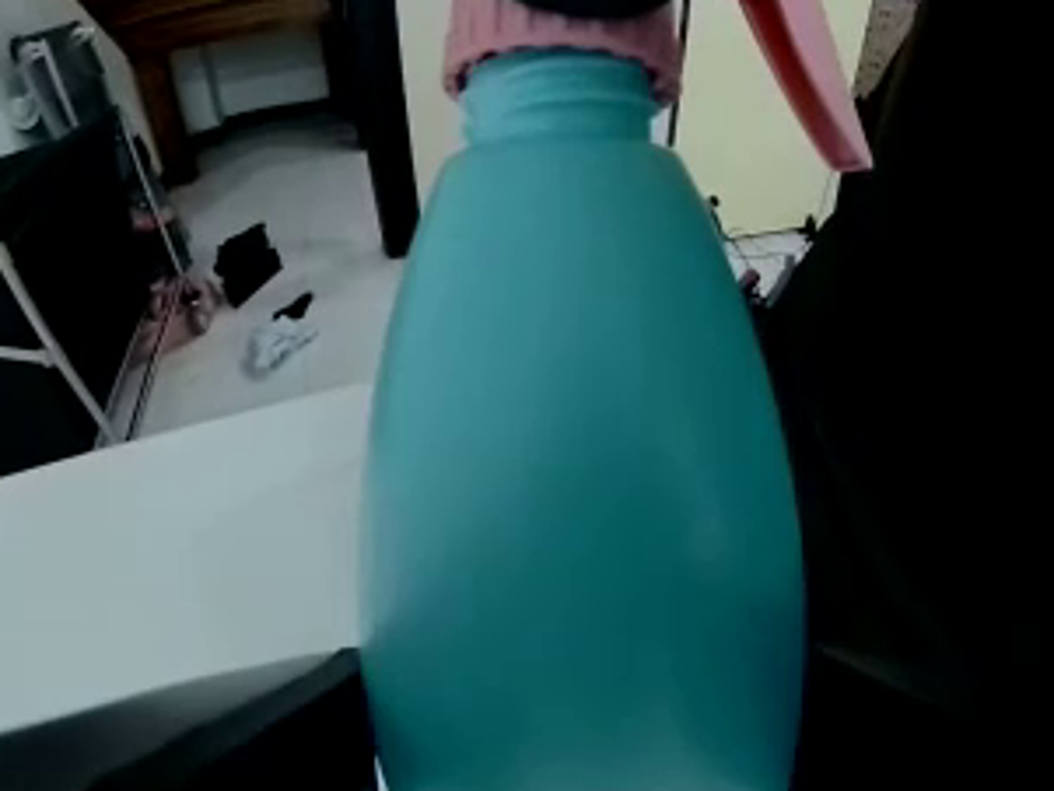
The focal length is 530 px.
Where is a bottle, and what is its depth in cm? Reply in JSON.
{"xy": [579, 554], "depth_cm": 5.2}
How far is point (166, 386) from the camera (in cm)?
140.5
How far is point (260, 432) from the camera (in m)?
0.306
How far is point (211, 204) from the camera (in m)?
2.368
